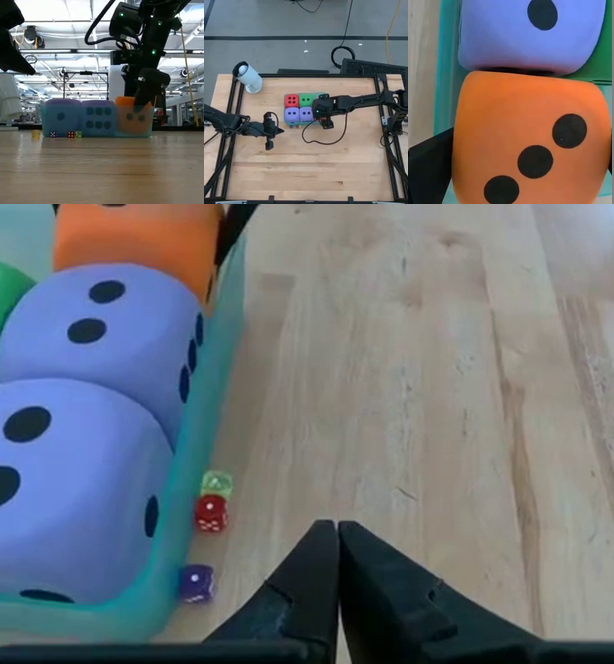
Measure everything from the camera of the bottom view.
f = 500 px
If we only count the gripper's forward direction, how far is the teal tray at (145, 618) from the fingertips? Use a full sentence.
The along-axis distance from the fingertips to the teal tray at (145, 618) works out to 49 millimetres.
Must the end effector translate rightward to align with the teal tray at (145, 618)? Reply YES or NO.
NO.
